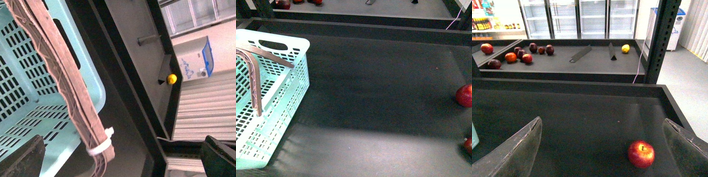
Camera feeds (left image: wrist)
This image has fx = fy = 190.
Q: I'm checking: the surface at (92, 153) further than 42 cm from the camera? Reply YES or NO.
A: NO
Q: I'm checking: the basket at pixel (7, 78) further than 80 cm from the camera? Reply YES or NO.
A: NO
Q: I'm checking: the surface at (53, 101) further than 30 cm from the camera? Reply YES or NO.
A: YES
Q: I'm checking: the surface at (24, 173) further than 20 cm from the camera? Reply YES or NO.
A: NO
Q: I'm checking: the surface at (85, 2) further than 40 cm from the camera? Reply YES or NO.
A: YES
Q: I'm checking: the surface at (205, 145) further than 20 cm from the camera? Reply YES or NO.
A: NO
